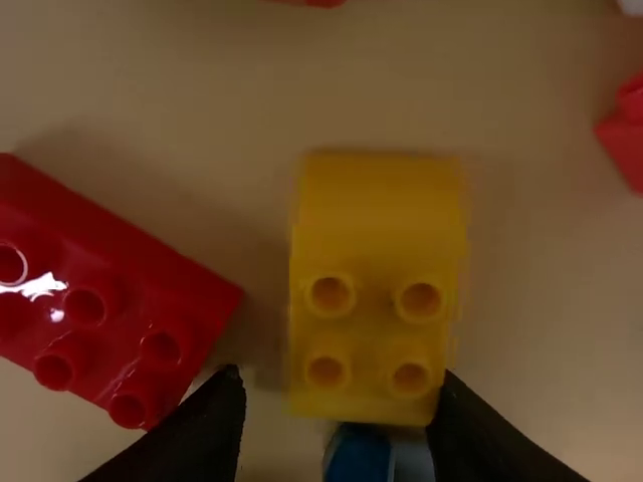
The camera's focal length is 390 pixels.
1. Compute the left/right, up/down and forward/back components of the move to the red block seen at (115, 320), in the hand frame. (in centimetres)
left 4.5 cm, up 2.3 cm, back 0.5 cm
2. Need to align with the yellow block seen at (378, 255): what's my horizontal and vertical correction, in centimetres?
right 0.8 cm, up 3.9 cm
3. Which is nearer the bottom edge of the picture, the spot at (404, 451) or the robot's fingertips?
the spot at (404, 451)
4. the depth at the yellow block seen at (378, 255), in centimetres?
about 7.2 cm
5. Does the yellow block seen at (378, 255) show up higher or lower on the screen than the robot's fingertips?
higher
